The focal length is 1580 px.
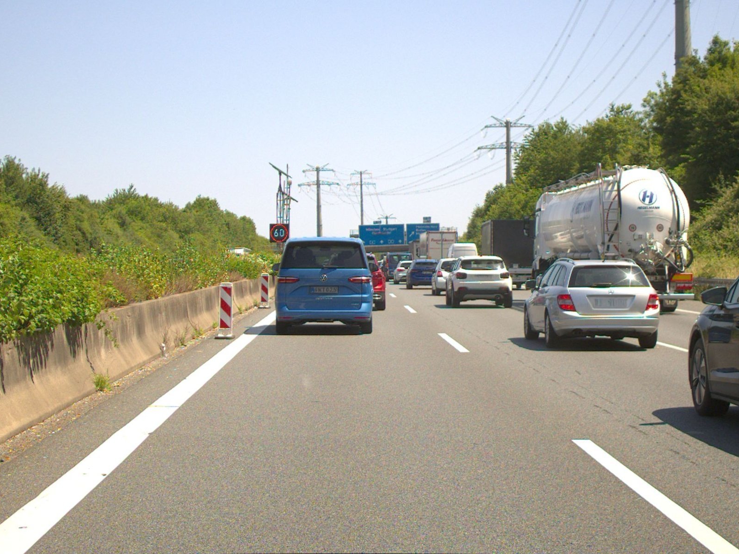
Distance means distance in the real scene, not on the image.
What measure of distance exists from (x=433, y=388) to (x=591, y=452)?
5891 mm

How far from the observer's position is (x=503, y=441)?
1299cm

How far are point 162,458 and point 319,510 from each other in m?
2.61

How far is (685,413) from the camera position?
49.8ft

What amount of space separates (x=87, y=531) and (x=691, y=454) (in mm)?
5379

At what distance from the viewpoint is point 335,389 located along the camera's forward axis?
17867mm

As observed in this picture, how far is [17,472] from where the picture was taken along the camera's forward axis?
11.0 meters

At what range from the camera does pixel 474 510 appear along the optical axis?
31.0 feet

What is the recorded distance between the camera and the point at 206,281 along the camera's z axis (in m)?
31.0

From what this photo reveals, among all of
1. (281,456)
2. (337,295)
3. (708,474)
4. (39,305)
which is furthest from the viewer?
(337,295)

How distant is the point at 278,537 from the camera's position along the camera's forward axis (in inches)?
338

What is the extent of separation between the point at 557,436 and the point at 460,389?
179 inches

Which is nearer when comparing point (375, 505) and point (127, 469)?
point (375, 505)

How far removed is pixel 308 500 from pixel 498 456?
8.40 feet

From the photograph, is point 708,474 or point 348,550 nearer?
point 348,550

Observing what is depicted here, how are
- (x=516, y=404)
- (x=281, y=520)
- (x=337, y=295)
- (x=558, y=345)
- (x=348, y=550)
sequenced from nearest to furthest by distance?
1. (x=348, y=550)
2. (x=281, y=520)
3. (x=516, y=404)
4. (x=558, y=345)
5. (x=337, y=295)

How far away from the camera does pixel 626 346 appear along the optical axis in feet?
85.9

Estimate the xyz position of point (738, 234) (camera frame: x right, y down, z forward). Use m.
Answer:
(16.08, -1.86, 69.34)

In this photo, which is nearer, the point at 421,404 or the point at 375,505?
the point at 375,505

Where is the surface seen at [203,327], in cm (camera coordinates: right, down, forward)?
(-303, 91, 2886)

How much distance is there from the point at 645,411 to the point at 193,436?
4773 mm

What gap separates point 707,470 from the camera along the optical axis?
11.2 meters

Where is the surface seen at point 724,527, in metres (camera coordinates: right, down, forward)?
(2.00, 1.40, 8.95)
